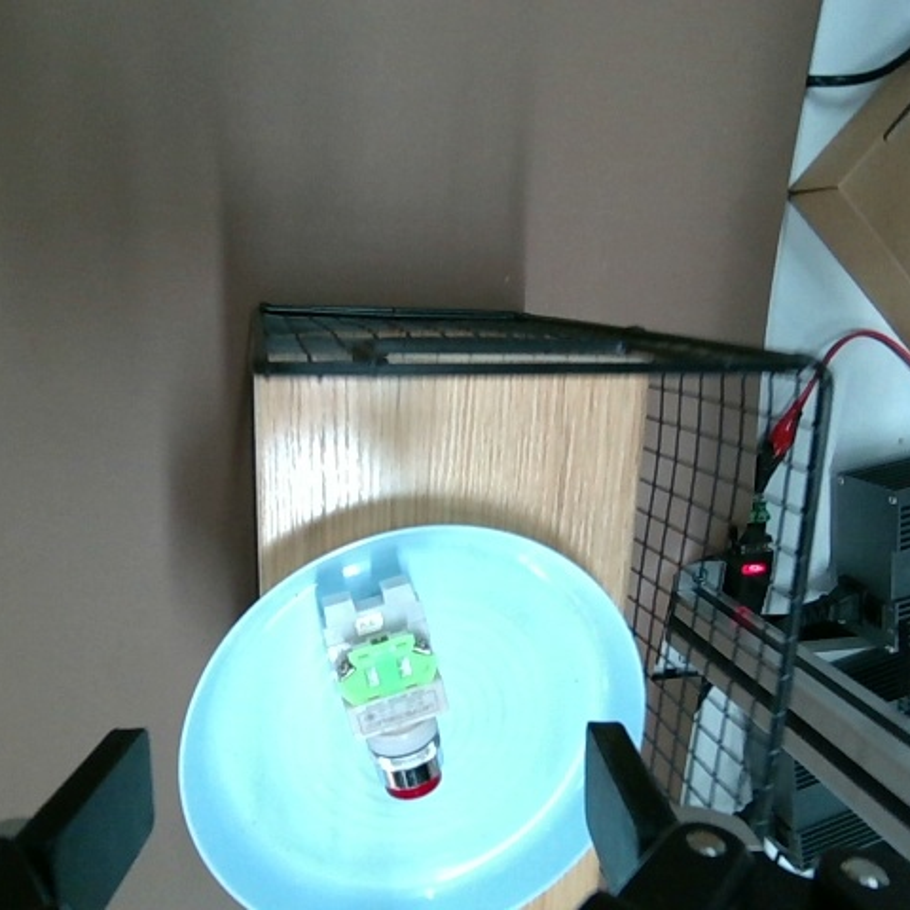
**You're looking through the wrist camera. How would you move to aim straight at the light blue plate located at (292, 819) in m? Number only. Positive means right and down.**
[-0.041, +0.094]

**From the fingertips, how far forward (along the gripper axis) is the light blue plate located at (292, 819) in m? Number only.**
0.126

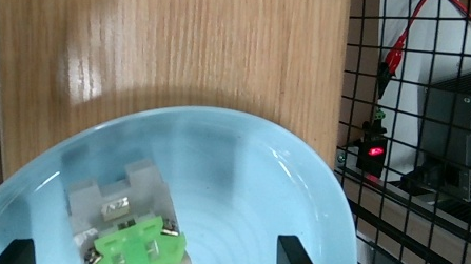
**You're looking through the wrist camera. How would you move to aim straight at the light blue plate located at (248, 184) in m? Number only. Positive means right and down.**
[+0.039, -0.018]

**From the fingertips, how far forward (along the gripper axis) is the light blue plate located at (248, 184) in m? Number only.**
0.022

